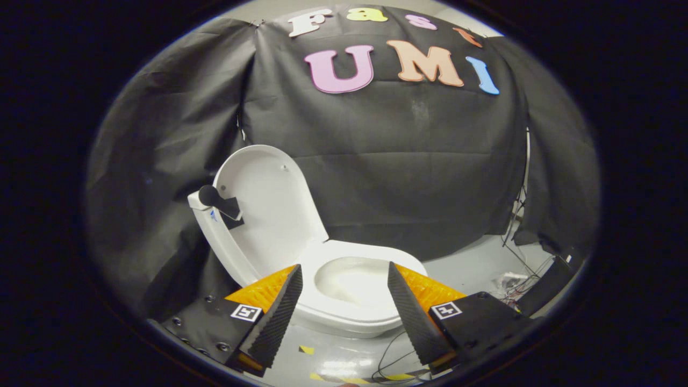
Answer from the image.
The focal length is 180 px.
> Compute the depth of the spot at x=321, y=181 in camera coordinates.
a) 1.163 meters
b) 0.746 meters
b
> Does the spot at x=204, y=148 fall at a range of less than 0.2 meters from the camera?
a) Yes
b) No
b
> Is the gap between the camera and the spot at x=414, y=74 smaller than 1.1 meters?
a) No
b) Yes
b
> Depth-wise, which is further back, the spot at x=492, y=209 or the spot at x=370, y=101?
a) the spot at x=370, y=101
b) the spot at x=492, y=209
b
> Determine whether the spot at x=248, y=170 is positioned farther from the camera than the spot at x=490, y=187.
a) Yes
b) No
b
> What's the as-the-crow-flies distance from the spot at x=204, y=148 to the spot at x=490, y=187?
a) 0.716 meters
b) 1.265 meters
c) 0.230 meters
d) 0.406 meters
b
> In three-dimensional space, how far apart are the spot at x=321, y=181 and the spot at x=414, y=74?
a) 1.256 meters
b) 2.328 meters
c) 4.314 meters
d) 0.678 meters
d
